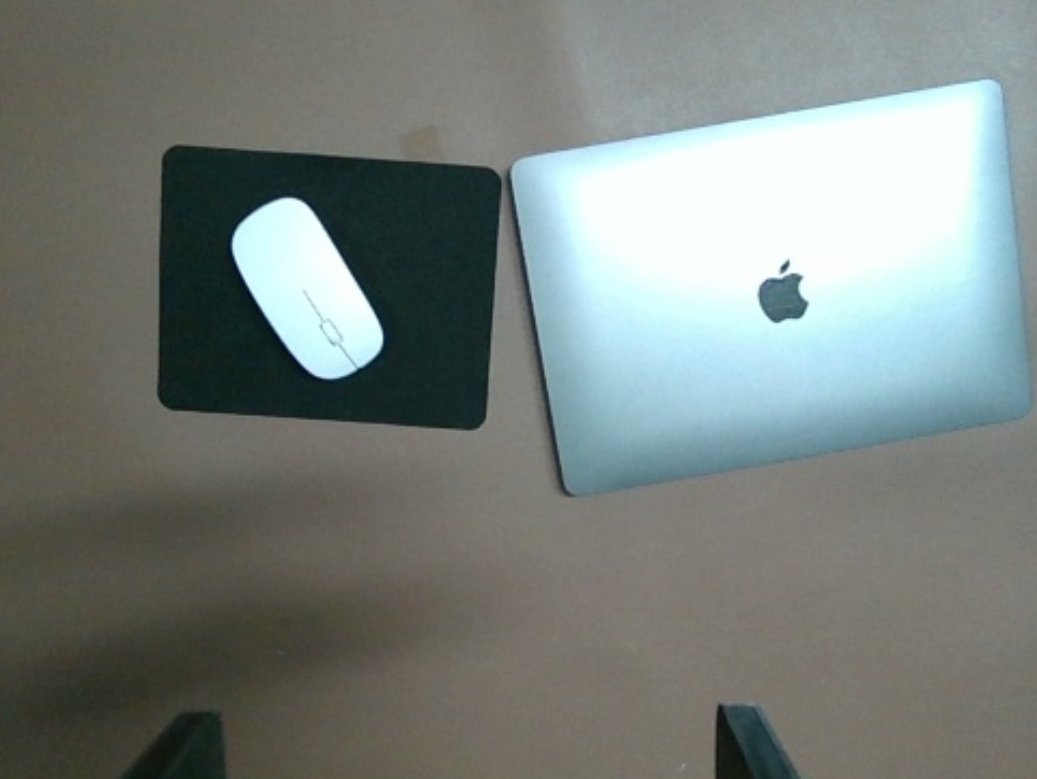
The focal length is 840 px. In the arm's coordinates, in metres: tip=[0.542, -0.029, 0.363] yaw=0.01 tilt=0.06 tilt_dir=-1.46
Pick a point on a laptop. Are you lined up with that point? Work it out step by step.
Laptop: pixel (771, 289)
Where the gripper would land: (508, 427)
Error right in the image: about 0.164 m
Error up in the image: about 0.083 m
Image right, in the arm's axes = (cos(yaw), sin(yaw)) = (cos(0.01), sin(0.01)) = (1.000, 0.010)
Image up, in the arm's axes = (-sin(yaw), cos(yaw)) = (-0.010, 1.000)
Move = error right * image right + error up * image up = 0.164 * (1.000, 0.010) + 0.083 * (-0.010, 1.000) = (0.163, 0.085) m
Goal = tip + move = (0.542, -0.029) + (0.163, 0.085) = (0.705, 0.056) m
Distance to move = sqrt(0.163^2 + 0.085^2) = 0.184 m
Lined up (within 0.02 m)? 0.184 >= 0.02, so no
